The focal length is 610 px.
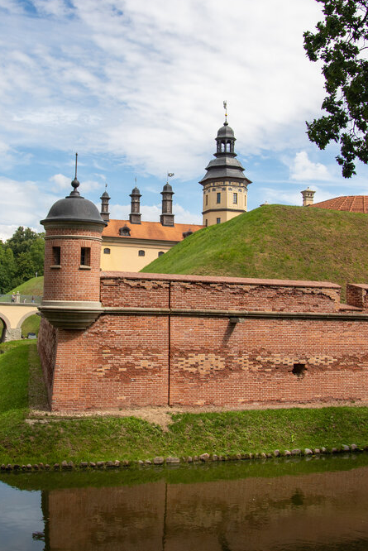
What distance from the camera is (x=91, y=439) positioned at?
1295 cm

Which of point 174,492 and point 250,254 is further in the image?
point 250,254

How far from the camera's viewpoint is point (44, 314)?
1388 cm

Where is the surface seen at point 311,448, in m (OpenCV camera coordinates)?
(2.86, 3.91, 14.61)

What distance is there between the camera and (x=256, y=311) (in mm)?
15573

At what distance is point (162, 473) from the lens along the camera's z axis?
1241 centimetres

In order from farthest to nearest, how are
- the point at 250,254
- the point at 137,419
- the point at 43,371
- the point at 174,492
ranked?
the point at 250,254 > the point at 43,371 > the point at 137,419 > the point at 174,492

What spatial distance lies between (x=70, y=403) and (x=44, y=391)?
118 inches

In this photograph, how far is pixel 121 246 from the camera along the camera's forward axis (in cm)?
6277

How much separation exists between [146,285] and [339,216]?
19345mm

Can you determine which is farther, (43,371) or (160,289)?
(43,371)

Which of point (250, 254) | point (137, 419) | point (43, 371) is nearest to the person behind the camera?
point (137, 419)

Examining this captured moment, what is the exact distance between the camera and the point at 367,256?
27826mm

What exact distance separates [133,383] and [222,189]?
45.1 m

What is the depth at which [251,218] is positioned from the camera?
97.9 feet

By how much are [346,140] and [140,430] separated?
752cm

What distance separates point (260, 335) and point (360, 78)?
7778 millimetres

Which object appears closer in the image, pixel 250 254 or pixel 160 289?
pixel 160 289

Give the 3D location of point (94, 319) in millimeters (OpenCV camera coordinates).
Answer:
(-2048, 998, 13932)

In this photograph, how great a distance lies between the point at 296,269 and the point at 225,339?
35.0 feet

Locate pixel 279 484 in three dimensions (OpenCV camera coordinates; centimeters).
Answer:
(178, 393, 1216)

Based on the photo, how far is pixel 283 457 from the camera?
14106mm

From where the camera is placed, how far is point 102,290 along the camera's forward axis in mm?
14158
